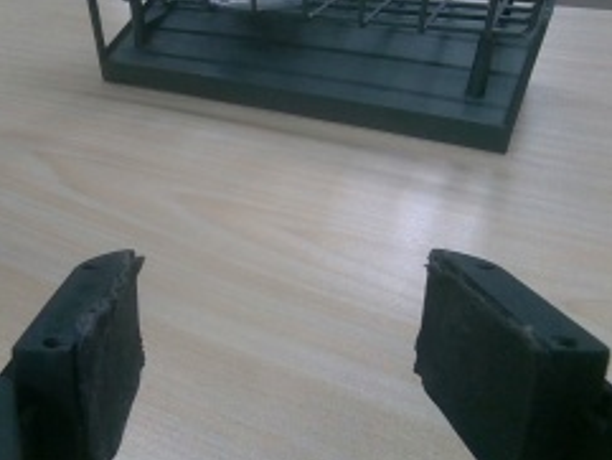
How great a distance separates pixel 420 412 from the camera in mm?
155

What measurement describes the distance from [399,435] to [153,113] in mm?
213

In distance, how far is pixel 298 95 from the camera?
0.288 meters

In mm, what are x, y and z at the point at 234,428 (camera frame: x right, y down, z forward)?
(-19, 54, 147)

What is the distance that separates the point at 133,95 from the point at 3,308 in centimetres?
17.0

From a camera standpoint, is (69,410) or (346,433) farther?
(346,433)

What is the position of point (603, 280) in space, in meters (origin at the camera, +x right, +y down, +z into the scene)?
(0.100, 0.018, 0.203)

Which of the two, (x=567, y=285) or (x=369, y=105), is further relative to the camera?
(x=369, y=105)

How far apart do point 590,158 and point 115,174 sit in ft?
0.705

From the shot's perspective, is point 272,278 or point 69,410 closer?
point 69,410

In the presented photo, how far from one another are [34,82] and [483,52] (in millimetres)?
249

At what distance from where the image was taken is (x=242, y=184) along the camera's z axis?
0.240 meters

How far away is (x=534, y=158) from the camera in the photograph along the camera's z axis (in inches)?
10.53

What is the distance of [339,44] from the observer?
303mm

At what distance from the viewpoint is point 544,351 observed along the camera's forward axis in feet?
0.239

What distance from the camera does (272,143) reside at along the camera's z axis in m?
0.269

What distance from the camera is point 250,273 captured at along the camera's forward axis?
196mm

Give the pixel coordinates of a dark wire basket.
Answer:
(328, 54)
